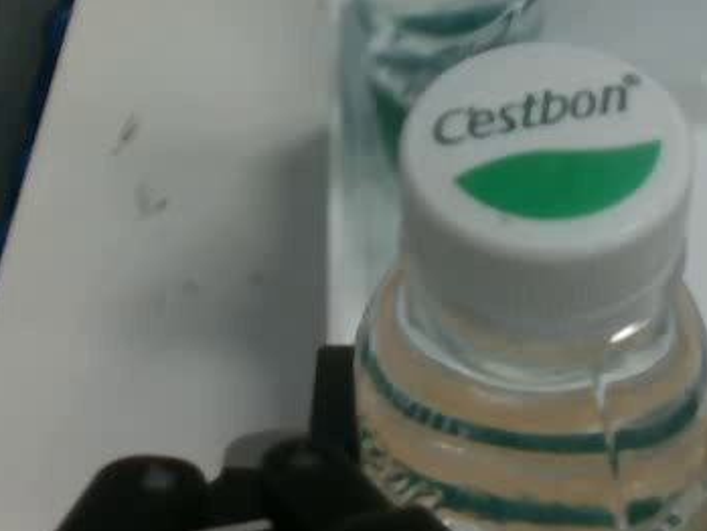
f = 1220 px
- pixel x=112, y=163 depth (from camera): 0.513 m
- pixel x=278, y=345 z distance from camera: 0.465 m
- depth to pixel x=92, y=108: 0.527 m
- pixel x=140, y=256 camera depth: 0.491 m
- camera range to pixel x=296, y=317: 0.469 m
